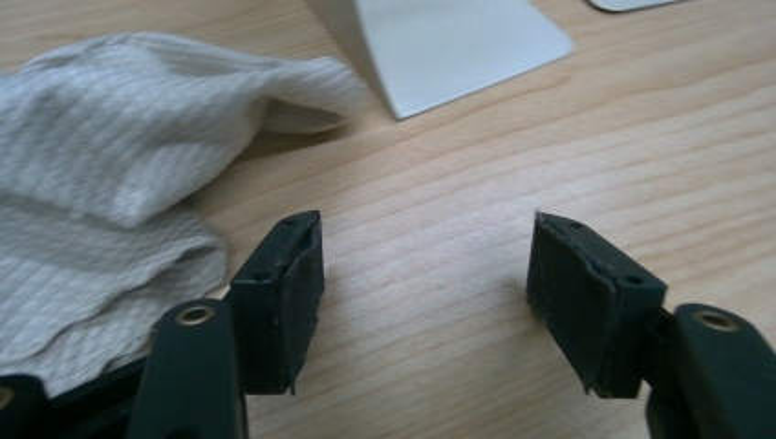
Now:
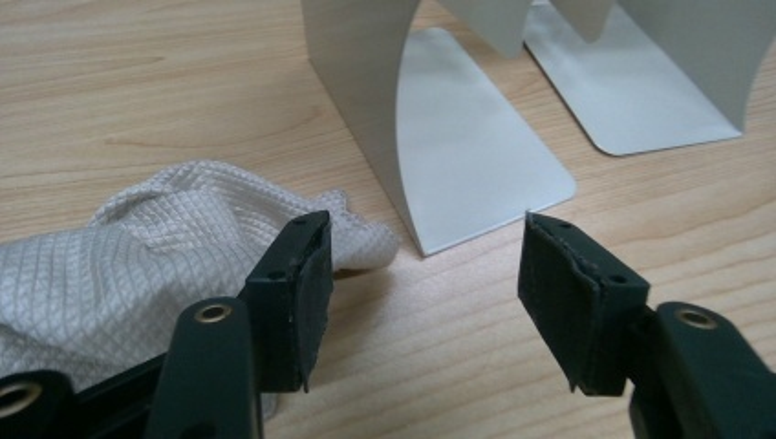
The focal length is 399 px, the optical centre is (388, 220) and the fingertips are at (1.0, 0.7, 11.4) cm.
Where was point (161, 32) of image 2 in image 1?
out of view
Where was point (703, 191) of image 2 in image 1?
[725, 39]
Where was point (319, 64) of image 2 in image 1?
out of view
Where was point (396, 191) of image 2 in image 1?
[365, 61]
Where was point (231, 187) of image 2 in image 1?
[173, 55]
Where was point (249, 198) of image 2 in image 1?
[193, 67]
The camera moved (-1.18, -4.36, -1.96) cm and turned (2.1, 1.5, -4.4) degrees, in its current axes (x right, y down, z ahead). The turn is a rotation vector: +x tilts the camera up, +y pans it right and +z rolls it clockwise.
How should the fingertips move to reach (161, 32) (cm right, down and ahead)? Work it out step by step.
Match in image 1: out of view, so can't triangulate
Depth ≈ 22.6 cm
Right of the camera ≈ -13.0 cm
Down from the camera ≈ -10.8 cm
Offset = (right, down, depth) − fingertips = (-13.0, -10.8, 22.6) − (1.0, 0.7, 11.4) = (-14.0, -11.5, 11.2) cm
Between the fingers? no
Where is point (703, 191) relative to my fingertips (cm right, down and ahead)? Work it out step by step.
Match in image 1: (725, 39)
Lens distortion: small
Corrected for the turn = (725, 39) rotated by (-2.1, -1.5, 4.4) degrees = (715, 85)
Disparity in y = 85 − 191 = -106 px
Pixels from centre = 85 − 220 = -135 px
Depth = (focal length × move down − pixels from centre × move ahead) / disparity = (399 × (-4.36) − (-135) × (-1.96)) / (-106) = (-1739.64 − 264.6) / (-106) = -2004.24 / (-106) = 18.9 cm
Right of the camera ≈ 15.1 cm
Down from the camera ≈ -1.4 cm
Offset = (right, down, depth) − fingertips = (15.1, -1.4, 18.9) − (1.0, 0.7, 11.4) = (14.1, -2.1, 7.5) cm
Between the fingers? no
